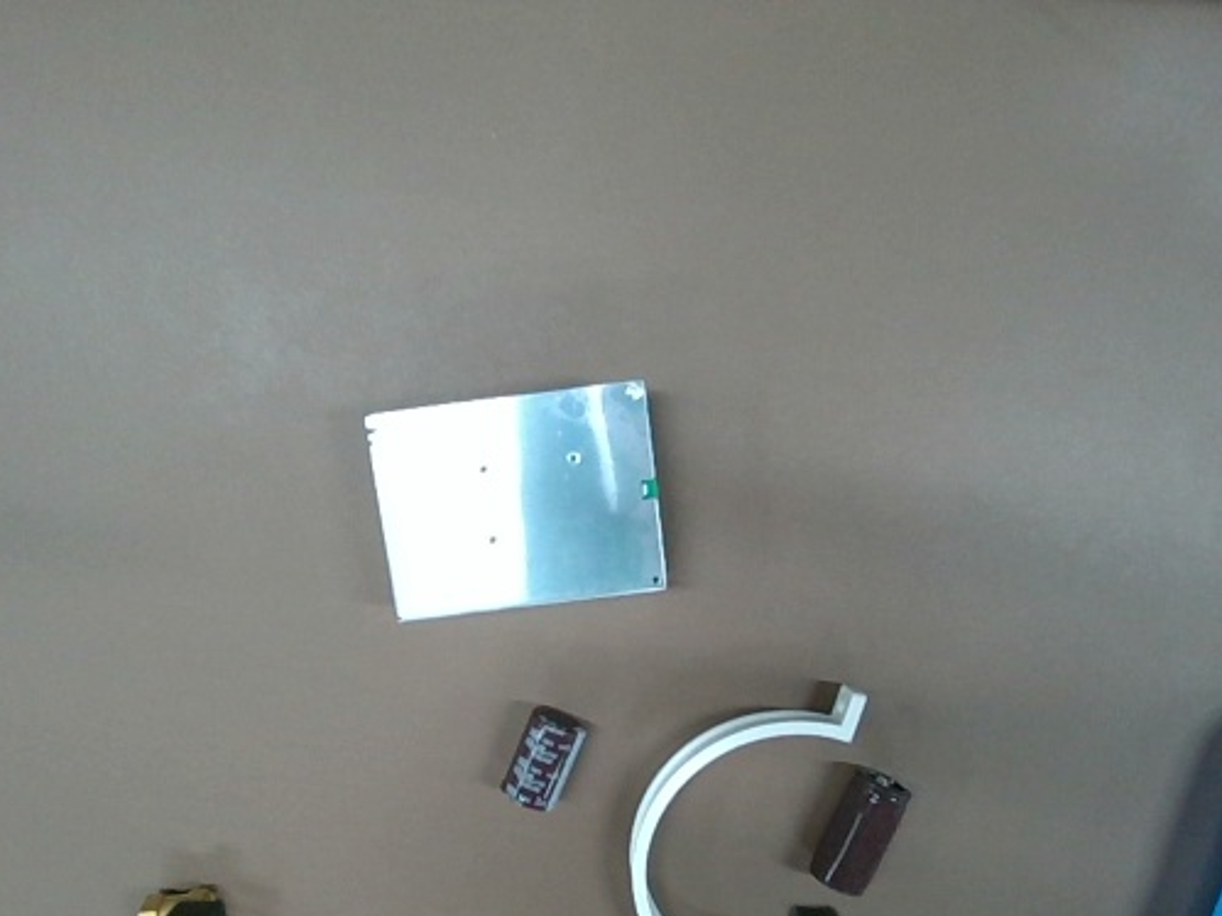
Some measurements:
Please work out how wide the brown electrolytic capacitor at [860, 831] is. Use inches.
Something like 1.2 in.
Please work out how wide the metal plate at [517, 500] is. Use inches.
Something like 5.0 in.
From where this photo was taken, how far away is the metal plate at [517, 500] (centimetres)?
I'd estimate 44.3 cm.
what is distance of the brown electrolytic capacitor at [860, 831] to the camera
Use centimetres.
Somewhere near 48.2 cm.
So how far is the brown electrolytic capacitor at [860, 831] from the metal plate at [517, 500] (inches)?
Close to 9.5 in.
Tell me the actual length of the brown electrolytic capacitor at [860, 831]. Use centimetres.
Around 6.3 cm long.
